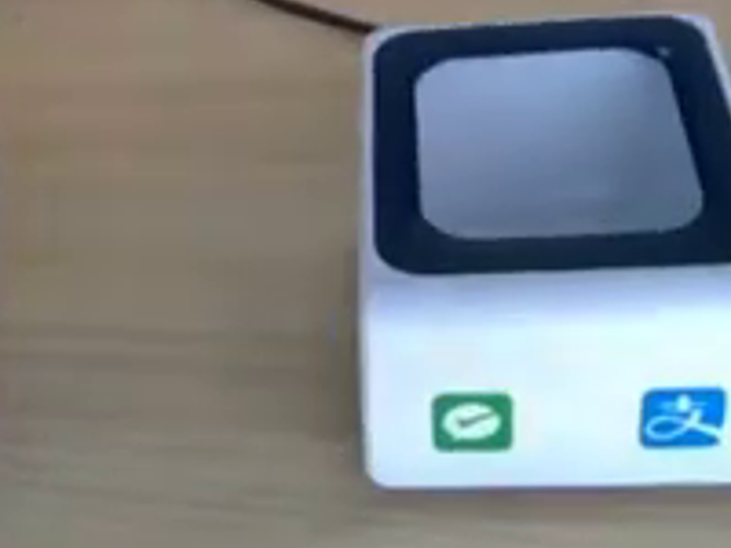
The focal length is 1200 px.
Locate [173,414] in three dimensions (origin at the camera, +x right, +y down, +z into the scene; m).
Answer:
(-0.050, 0.036, 0.309)

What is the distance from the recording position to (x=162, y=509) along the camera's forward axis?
0.287 metres

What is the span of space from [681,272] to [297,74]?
0.203 m

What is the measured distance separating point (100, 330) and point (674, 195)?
0.522 feet

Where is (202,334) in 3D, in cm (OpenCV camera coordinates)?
(-4.5, 1.7, 33.0)

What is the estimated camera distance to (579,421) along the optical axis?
267mm

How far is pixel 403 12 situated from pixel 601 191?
20.1 cm

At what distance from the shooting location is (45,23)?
1.568ft

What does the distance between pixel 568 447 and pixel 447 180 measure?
0.067 metres

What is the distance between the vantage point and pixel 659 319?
9.91 inches

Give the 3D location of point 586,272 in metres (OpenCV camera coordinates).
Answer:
(0.046, -0.001, 0.255)

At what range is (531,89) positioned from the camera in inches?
11.69

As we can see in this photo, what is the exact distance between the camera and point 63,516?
28.6cm

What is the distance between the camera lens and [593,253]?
10.25 inches

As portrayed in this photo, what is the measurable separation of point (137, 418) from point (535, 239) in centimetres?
11.5

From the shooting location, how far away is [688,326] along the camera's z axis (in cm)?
25.1

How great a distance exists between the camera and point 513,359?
0.260 metres

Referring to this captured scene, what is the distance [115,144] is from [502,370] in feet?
0.631
